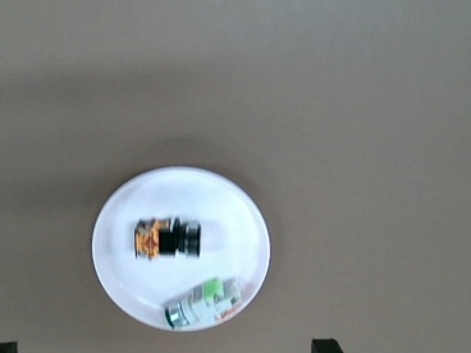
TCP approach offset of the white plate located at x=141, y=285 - 0.36 meters
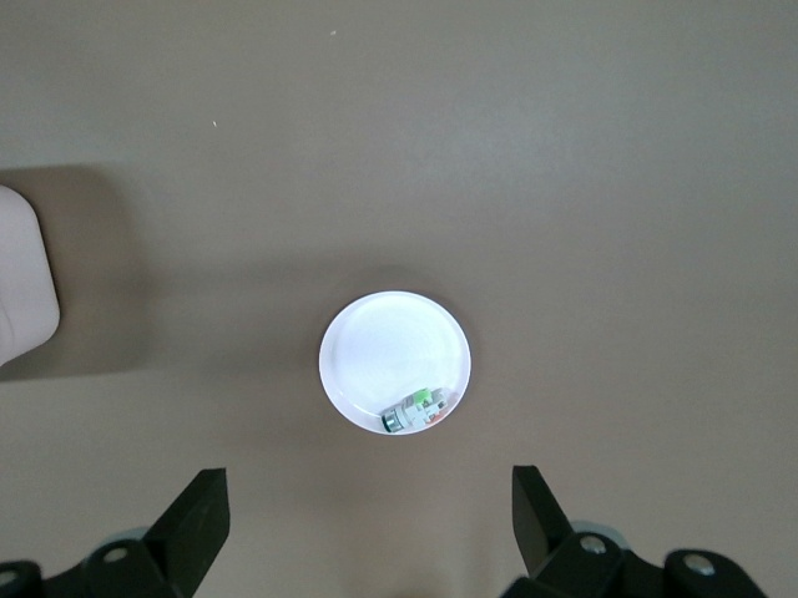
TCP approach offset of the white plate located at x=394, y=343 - 0.43 meters
